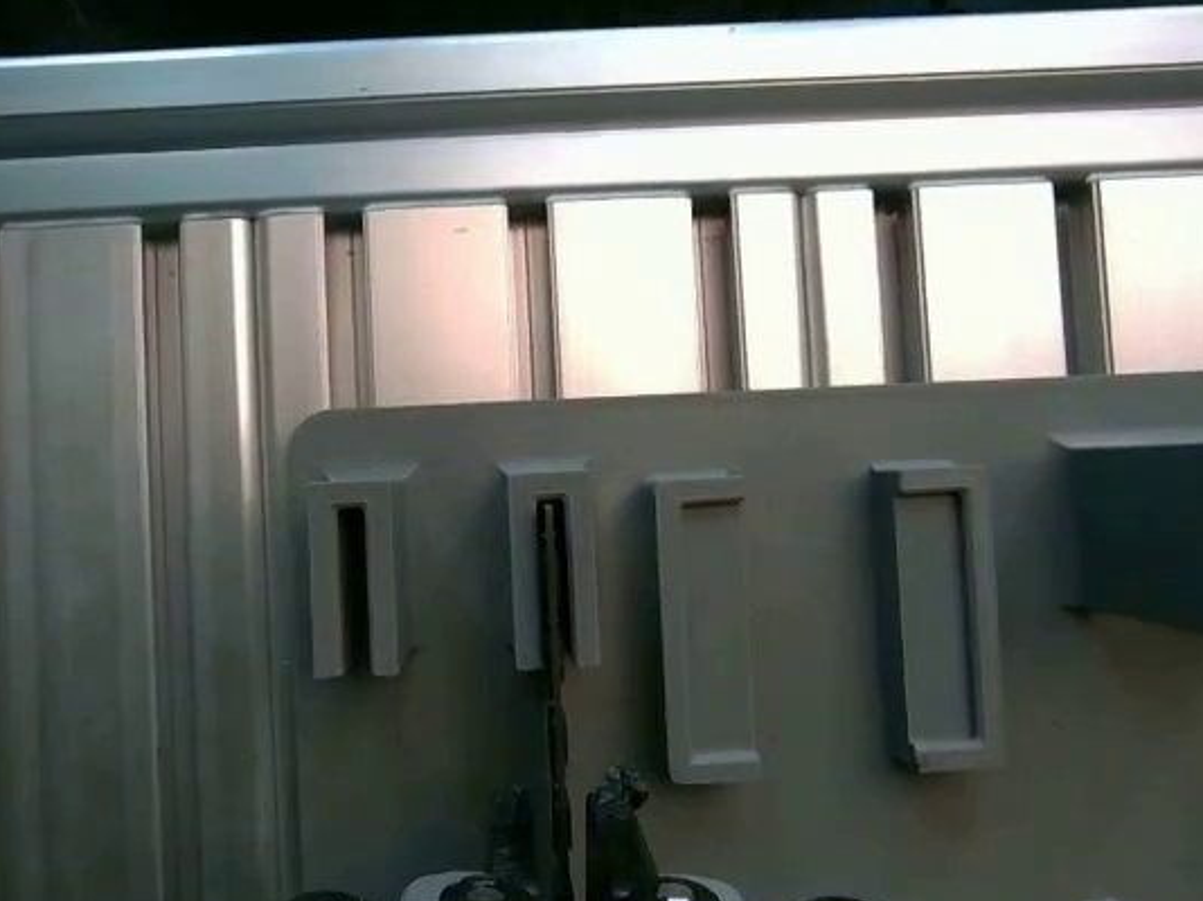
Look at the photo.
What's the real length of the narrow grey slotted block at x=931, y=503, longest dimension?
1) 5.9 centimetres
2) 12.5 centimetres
1) 5.9 centimetres
